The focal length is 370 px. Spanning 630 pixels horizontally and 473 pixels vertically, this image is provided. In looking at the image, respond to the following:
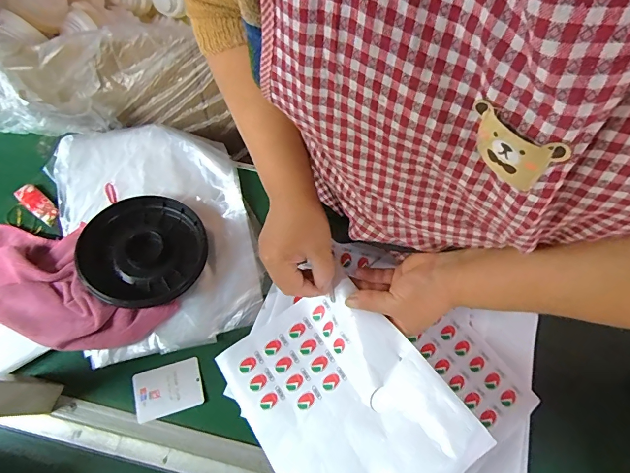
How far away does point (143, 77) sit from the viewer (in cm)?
52.7

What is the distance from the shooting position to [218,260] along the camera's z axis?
0.45m

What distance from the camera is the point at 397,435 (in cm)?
34.8

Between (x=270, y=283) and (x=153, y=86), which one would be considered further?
(x=153, y=86)

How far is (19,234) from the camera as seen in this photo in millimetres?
452

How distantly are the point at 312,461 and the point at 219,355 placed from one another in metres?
0.15

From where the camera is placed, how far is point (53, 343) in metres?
0.39

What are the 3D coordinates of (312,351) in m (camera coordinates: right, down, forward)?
(-0.003, 0.127, 0.411)

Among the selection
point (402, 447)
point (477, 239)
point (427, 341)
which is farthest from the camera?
point (427, 341)

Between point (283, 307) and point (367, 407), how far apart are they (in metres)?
0.14

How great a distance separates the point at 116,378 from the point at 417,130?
1.302ft

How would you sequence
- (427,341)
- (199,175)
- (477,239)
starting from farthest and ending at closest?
(199,175) → (427,341) → (477,239)

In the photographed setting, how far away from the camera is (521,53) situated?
0.15 m

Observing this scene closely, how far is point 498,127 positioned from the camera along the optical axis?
0.18 m

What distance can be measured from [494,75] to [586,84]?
36 millimetres

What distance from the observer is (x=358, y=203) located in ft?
1.09

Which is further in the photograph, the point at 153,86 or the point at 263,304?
the point at 153,86

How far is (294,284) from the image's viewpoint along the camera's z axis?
372mm

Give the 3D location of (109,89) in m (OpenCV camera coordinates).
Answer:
(-0.296, -0.211, 0.525)

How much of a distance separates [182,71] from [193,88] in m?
0.03

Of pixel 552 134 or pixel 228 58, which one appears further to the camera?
pixel 228 58

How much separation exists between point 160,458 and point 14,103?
462mm

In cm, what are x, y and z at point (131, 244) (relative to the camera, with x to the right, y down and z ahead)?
(-21.6, 0.9, 43.1)
